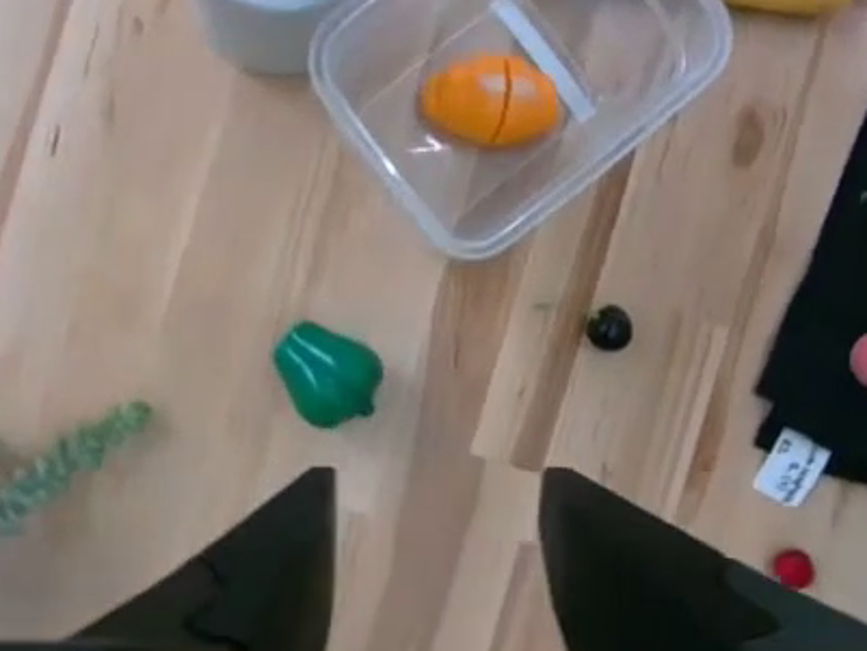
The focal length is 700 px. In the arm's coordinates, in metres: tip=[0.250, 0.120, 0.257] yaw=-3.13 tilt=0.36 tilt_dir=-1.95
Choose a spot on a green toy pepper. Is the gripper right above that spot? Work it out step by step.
Green toy pepper: at (327, 364)
Going straight down, the gripper lands at: (342, 412)
Error right in the image ≈ -0.007 m
Error up in the image ≈ 0.024 m
Image right, in the arm's axes = (cos(yaw), sin(yaw)) = (cos(-3.13), sin(-3.13)) = (-1.000, -0.012)
Image up, in the arm's axes = (-sin(yaw), cos(yaw)) = (0.012, -1.000)
Move = error right × image right + error up × image up = -0.007 × (-1.000, -0.012) + 0.024 × (0.012, -1.000) = (0.007, -0.024) m
Goal = tip + move = (0.250, 0.120) + (0.007, -0.024) = (0.257, 0.096) m
Distance to move = √(0.007² + (-0.024)²) = 0.025 m
Lined up (within 0.02 m)? 0.025 ≥ 0.02, so no
